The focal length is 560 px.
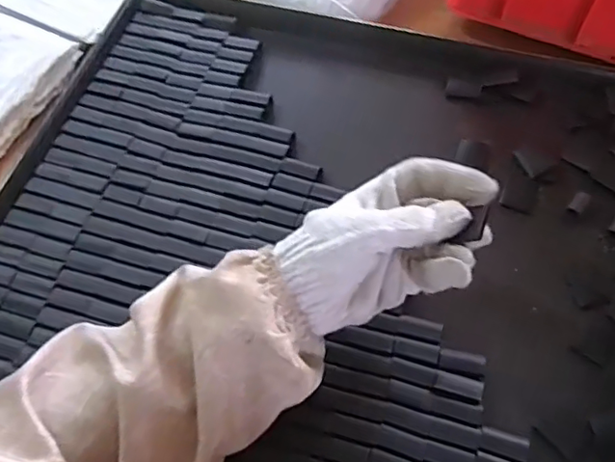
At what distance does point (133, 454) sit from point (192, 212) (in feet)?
0.641

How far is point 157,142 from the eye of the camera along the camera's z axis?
48.4cm

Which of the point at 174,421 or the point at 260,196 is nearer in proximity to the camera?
the point at 174,421

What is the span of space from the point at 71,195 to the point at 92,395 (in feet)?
0.650

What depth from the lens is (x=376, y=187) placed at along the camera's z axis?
35.1 centimetres

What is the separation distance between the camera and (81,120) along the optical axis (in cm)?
50.1

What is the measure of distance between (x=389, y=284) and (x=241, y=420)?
12.0cm

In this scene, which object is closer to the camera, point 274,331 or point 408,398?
point 274,331

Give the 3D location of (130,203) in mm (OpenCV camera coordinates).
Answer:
(-137, -22, 459)

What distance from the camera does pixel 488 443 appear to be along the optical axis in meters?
0.348

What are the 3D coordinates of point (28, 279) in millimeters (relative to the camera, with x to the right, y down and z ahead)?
(-203, 36, 434)

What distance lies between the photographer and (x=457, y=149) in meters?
0.473

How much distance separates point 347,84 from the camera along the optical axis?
0.520m

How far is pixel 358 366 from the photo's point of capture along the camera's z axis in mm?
374

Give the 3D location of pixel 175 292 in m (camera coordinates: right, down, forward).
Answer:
(-0.077, 0.037, 0.344)

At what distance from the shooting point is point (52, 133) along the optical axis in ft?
1.631

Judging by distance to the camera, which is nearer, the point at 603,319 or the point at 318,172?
the point at 603,319

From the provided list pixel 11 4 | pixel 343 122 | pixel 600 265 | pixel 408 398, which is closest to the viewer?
pixel 408 398

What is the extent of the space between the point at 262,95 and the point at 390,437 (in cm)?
30.2

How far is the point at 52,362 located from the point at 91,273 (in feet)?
0.360

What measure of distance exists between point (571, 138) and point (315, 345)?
0.288 metres

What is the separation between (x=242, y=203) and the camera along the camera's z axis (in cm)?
45.2

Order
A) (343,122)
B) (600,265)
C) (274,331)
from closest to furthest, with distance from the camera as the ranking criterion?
(274,331) < (600,265) < (343,122)
